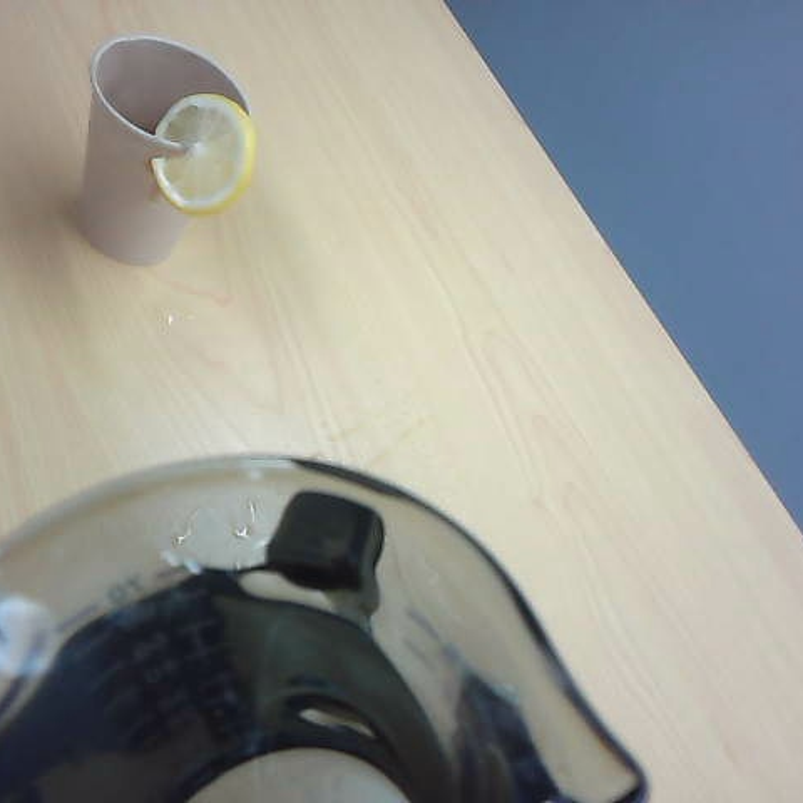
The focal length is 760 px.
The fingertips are 223 millimeters off the table.
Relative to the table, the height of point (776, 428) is 26 millimeters.
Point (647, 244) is 26 millimeters above the table.
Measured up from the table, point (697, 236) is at 62 millimeters.
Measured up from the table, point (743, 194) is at 107 millimeters.
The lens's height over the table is 317 millimeters.
